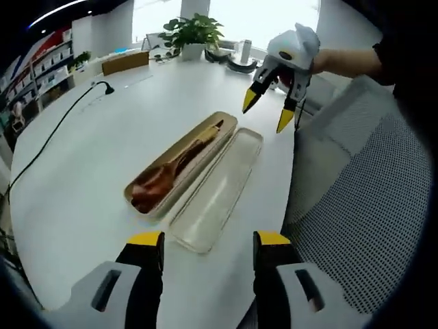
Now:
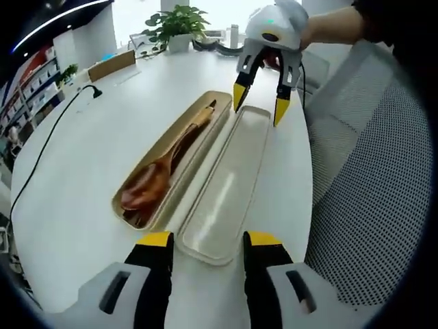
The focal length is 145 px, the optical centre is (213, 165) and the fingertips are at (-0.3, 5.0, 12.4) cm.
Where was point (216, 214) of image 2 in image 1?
[206, 211]
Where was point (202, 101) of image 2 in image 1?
[210, 121]
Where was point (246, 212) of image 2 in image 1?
[230, 212]
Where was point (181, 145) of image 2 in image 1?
[186, 155]
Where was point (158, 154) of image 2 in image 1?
[167, 160]
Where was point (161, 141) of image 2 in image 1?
[171, 150]
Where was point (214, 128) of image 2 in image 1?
[217, 145]
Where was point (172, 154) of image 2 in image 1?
[178, 161]
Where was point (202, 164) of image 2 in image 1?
[201, 172]
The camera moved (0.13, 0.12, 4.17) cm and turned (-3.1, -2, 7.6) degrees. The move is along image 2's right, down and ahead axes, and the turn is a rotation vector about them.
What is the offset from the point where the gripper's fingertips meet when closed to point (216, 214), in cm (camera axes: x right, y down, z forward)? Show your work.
Same point in image 1: (206, 211)
Lens distortion: too large to triangulate
Estimated depth ≈ 13.4 cm
Right of the camera ≈ 0.3 cm
Down from the camera ≈ 4.7 cm
Offset = (right, down, depth) − fingertips = (0.3, 4.7, 13.4) − (-0.3, 5.0, 12.4) = (0.6, -0.3, 1.0) cm
If I closed now, would that point be between the fingertips? maybe
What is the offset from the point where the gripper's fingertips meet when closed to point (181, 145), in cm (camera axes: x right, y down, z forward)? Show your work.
Same point in image 1: (186, 155)
Lens distortion: small
Corrected for the turn = (186, 155) rotated by (3.1, 2, -7.6) degrees = (189, 151)
Parallax in x = 189 − 181 = 8 px, too small to triangulate
Estimated depth ≈ 16.6 cm
Right of the camera ≈ -3.8 cm
Down from the camera ≈ -2.4 cm
Offset = (right, down, depth) − fingertips = (-3.8, -2.4, 16.6) − (-0.3, 5.0, 12.4) = (-3.5, -7.4, 4.2) cm
If I closed now, would that point be between the fingertips? no
